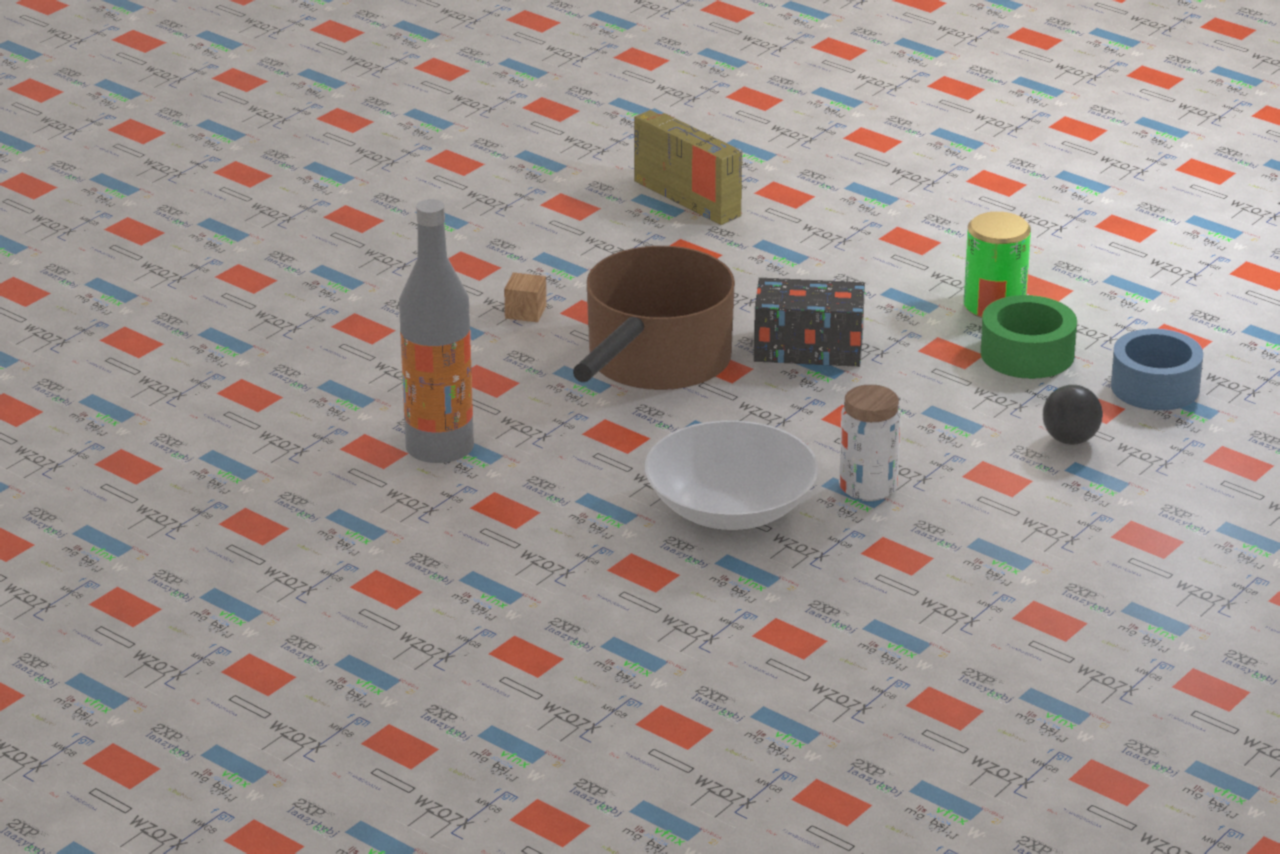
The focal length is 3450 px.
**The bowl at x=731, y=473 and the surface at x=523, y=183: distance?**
0.73 m

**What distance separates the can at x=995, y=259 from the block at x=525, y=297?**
0.55 m

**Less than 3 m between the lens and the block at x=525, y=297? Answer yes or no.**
no

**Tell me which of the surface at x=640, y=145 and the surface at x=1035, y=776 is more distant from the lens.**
the surface at x=640, y=145

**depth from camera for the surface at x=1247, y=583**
3.60 m

